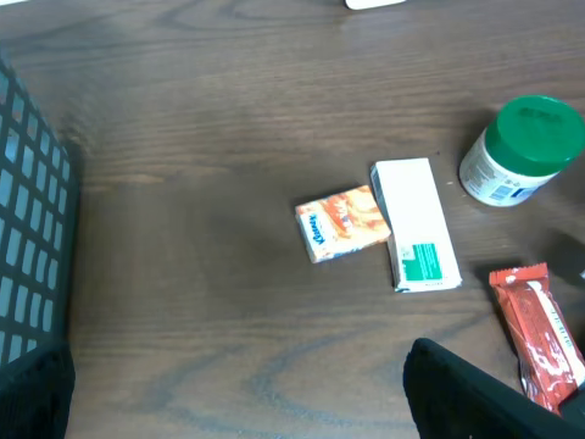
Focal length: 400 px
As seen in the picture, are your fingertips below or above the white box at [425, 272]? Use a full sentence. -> The fingertips appear below the white box at [425, 272] in the picture.
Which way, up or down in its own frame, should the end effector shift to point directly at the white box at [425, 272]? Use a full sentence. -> In the gripper frame, pointing straight at the white box at [425, 272] requires the gripper to move down.
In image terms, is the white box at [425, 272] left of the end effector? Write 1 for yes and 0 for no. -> 0
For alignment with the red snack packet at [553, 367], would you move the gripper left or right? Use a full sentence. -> From the hand's current position, the red snack packet at [553, 367] is to the right.
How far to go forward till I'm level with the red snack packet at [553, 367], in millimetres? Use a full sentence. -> Along where the gripper points, the separation between its tips and the red snack packet at [553, 367] is 154 millimetres.
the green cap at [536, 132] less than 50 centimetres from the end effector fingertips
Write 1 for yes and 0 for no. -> 1
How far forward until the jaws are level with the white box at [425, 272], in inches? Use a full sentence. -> For the fingertips to be even with the white box at [425, 272], the arm must advance 8.5 inches.
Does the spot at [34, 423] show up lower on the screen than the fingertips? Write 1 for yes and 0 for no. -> 1.
